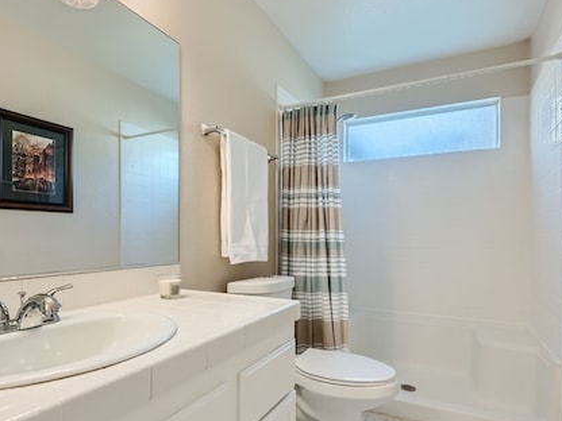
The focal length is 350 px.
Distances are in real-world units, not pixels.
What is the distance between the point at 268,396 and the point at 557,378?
58.3 inches

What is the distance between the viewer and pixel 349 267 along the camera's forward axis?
287cm

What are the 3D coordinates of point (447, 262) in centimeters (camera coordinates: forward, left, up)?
(255, -123, -39)

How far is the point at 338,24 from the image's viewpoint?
7.57 feet

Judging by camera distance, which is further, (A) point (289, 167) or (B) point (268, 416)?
(A) point (289, 167)

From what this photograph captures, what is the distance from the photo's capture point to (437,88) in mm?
2691

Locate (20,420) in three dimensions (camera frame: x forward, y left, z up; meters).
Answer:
(0.42, 0.33, -0.27)

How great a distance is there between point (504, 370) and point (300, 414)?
1.36 m

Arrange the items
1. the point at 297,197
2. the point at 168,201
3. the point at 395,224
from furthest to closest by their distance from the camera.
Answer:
1. the point at 395,224
2. the point at 297,197
3. the point at 168,201

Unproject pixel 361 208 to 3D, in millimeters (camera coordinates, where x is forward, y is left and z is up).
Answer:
(2868, -658, 7)

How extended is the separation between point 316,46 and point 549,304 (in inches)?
85.0

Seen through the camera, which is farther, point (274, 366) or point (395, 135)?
point (395, 135)

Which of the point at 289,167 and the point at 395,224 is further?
the point at 395,224

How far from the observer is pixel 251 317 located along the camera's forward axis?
952 millimetres

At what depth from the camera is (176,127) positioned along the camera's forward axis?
4.92 ft

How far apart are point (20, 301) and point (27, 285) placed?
0.15 feet

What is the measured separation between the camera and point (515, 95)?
249 centimetres

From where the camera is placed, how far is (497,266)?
7.90 ft

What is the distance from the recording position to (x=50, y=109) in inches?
42.1

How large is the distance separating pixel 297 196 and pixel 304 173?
0.15 metres

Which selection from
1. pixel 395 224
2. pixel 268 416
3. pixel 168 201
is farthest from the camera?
pixel 395 224

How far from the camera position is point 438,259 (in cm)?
257

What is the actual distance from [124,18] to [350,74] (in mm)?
2061
